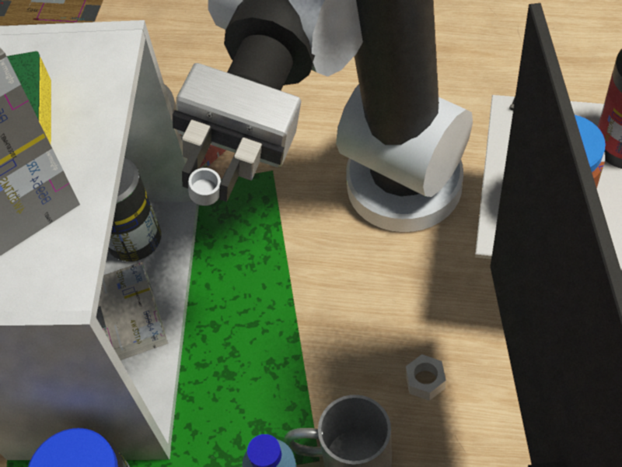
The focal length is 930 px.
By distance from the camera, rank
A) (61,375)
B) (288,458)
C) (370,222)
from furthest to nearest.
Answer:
(370,222)
(288,458)
(61,375)

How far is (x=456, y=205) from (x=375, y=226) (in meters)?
0.100

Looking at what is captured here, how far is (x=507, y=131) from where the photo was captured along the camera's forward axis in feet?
3.200

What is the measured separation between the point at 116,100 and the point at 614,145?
1.584ft

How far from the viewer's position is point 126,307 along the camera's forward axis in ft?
3.349

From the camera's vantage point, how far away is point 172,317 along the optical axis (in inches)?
40.99

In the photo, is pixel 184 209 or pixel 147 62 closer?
pixel 147 62

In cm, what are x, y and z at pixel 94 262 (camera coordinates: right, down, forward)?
(-17.4, 2.3, 74.8)

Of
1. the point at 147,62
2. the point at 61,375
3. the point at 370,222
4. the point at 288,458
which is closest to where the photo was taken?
the point at 61,375

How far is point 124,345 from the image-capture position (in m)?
0.995

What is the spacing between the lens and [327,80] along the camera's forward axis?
1.238 m

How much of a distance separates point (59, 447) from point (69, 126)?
11.31 inches

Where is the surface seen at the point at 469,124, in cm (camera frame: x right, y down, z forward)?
(17.7, -12.1, 104.1)

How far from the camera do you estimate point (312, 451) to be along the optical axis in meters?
0.928

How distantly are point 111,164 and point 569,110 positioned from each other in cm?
40.8

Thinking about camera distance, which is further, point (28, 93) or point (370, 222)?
point (370, 222)

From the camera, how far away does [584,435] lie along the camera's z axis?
585 mm

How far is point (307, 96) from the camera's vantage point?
1.225 metres

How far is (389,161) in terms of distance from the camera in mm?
1013

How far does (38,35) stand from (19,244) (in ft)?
0.800

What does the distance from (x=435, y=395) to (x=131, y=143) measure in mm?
432

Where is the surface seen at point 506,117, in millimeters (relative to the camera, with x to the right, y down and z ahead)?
(207, -122, 986)
